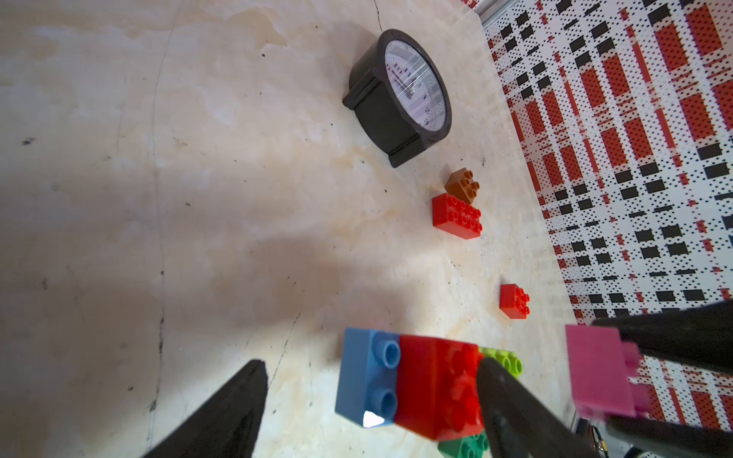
1. How far off is the red block at (436, 381) from whoever took this picture? [cm] A rough figure will do.
10 centimeters
2. Give me the direct distance from the red block at (436, 381) to pixel (375, 268). [cm] A rough figure will do.
12 centimeters
3. Need depth of pixel (448, 174) from the camera. [cm] A rough figure will do.
32 centimeters
4. how far away is pixel (215, 47) from the camera in this shot
[cm] A rough figure will do.
17 centimeters
5. Depth to pixel (622, 54), please. [cm] A rough figure will do.
46 centimeters
